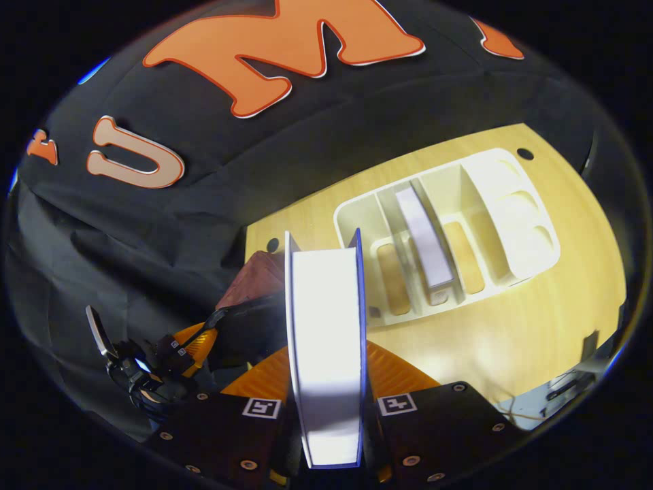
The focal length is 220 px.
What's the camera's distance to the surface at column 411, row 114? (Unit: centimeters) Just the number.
36.3
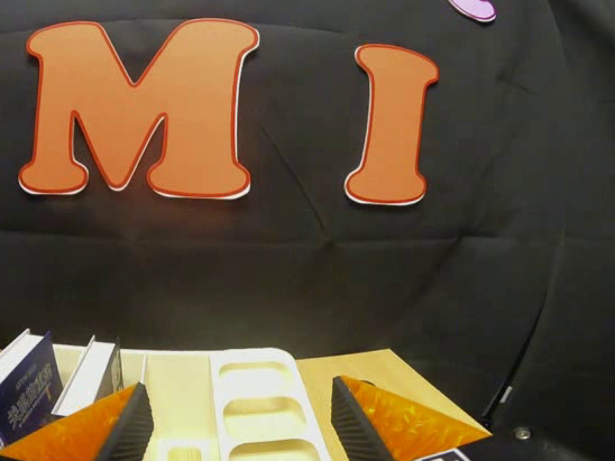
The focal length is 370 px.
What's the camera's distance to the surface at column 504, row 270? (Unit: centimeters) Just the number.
70.1
